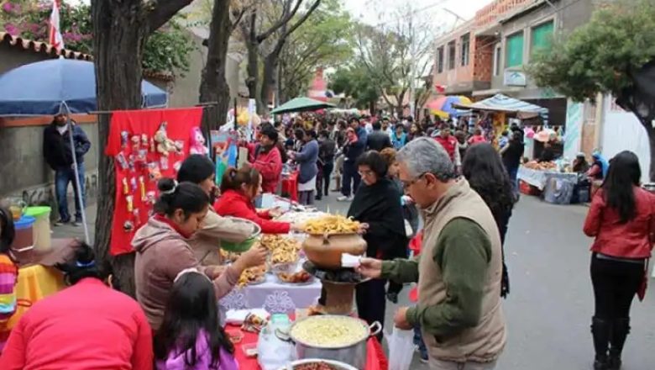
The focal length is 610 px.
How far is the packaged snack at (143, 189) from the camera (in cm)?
576.6
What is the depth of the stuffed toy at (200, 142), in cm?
666.2
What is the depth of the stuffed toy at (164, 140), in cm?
601.2
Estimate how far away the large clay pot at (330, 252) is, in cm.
368.9
